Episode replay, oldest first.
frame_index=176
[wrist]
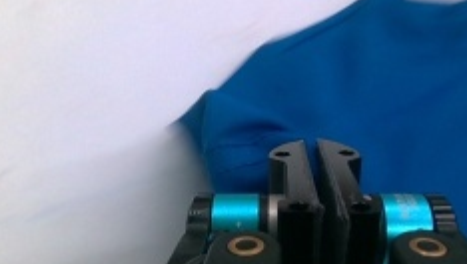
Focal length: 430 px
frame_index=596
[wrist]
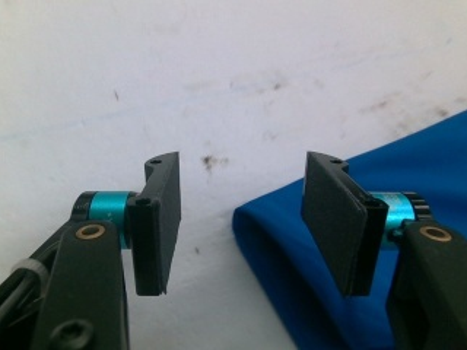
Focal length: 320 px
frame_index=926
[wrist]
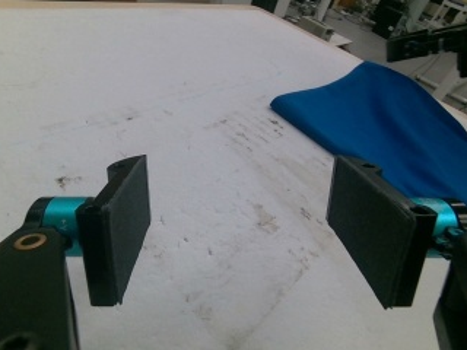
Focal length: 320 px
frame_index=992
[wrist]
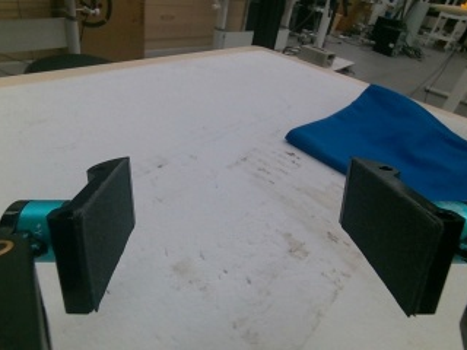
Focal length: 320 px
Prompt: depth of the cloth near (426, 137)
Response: Roughly 361 mm.

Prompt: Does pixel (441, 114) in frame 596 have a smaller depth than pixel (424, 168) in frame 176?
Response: Nope.

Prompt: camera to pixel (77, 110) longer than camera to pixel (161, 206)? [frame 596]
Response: Yep.

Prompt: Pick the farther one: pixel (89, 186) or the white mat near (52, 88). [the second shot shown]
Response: The white mat near (52, 88).

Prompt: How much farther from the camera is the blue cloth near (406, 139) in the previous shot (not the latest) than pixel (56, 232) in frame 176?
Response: 176 mm.

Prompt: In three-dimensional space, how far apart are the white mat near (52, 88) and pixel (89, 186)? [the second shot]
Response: Roughly 58 mm.

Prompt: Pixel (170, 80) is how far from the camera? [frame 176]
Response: Roughly 189 mm.

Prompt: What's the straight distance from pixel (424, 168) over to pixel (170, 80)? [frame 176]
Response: Roughly 114 mm.

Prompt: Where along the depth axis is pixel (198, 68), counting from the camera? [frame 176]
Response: Roughly 195 mm.

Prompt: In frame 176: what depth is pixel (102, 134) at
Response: Roughly 168 mm.

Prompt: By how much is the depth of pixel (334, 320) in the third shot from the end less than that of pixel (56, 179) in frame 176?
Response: 49 mm.

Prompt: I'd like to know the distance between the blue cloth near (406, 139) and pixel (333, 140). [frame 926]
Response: Roughly 91 mm.

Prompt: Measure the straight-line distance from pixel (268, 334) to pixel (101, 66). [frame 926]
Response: Roughly 246 mm.

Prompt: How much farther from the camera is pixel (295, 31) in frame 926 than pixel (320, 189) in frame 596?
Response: 454 mm.

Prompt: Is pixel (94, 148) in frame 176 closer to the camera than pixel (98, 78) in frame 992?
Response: Yep.

